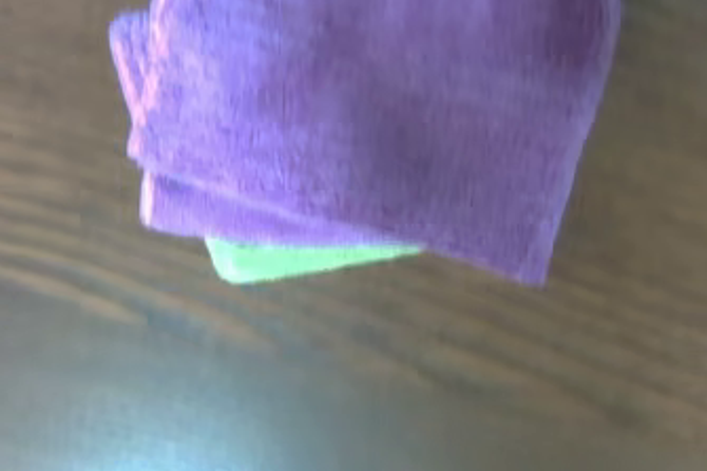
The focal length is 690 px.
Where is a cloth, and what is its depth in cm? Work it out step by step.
Pixel: (372, 81)
Endpoints: (150, 19), (592, 120)
Size in the image = √((592 − 150)² + (120 − 19)²) = 453 px
True size ≈ 16.9 cm
Distance = focal length × true size / size in the image = 690 × 16.9 / 453 = 25.7 cm
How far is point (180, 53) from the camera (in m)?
0.254
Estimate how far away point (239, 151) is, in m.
0.263
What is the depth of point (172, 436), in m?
0.308
